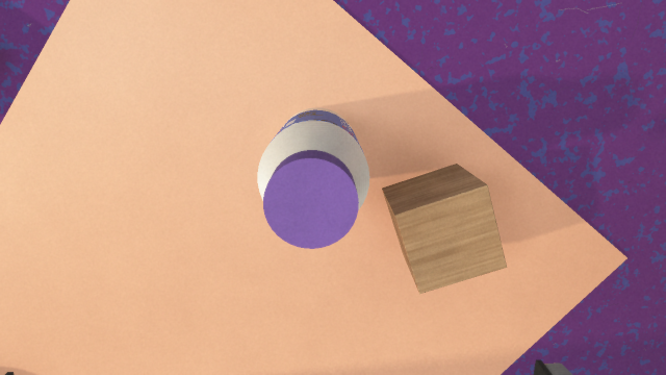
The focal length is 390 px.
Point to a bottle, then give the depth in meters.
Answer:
(313, 179), 0.120 meters

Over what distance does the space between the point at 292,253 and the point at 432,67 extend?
13.1 cm

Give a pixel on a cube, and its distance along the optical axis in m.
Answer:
(445,227), 0.182 m

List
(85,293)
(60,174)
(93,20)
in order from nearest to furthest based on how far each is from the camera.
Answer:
(93,20)
(60,174)
(85,293)

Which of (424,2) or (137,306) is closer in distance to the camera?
(424,2)

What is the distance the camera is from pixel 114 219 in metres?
0.225

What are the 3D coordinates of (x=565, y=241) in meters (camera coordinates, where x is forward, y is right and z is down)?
(0.234, 0.140, 0.032)

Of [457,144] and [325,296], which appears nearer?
[457,144]

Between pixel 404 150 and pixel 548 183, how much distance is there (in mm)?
88

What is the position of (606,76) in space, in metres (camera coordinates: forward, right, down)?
(0.209, 0.146, -0.059)

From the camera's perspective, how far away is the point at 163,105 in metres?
0.207

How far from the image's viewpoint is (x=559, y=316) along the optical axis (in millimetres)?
249

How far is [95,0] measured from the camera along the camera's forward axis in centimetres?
19.2

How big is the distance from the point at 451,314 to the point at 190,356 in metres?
0.170

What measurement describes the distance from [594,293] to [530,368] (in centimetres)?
6.6

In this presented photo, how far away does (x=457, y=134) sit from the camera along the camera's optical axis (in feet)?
0.703

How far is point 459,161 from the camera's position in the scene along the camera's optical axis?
0.219 metres

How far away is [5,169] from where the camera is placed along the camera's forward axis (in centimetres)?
21.5

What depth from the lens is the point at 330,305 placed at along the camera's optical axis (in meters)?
0.243
